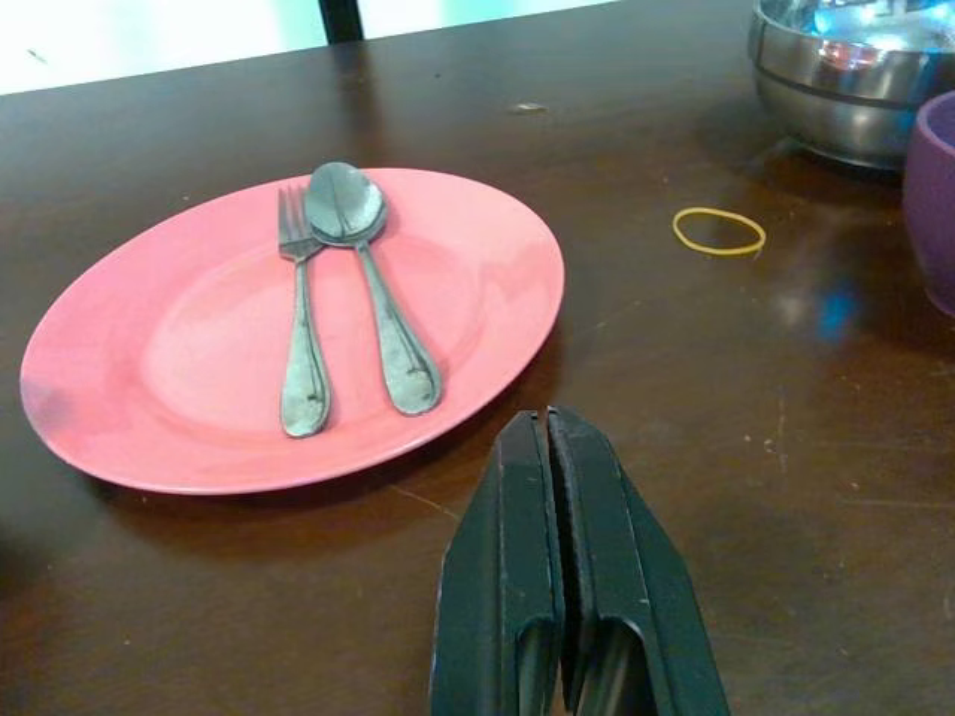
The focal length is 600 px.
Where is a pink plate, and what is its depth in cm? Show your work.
Location: (194, 360)
Edge pixels: (26, 413), (560, 252)
Span in pixels = √((560 − 26)² + (413 − 252)²) = 558 px
Real span ≈ 21.0 cm
Distance = focal length × real span ÷ span in pixels = 600 × 21.0 ÷ 558 = 22.6 cm
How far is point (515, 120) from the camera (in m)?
0.429
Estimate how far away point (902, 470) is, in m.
0.187
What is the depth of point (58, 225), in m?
0.366
